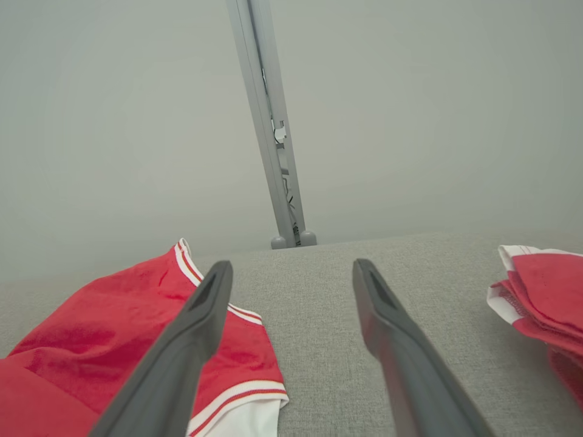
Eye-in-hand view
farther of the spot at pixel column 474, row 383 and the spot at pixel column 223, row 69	the spot at pixel column 223, row 69
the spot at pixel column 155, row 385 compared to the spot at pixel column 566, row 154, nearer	the spot at pixel column 155, row 385
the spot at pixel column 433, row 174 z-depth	0.657 m
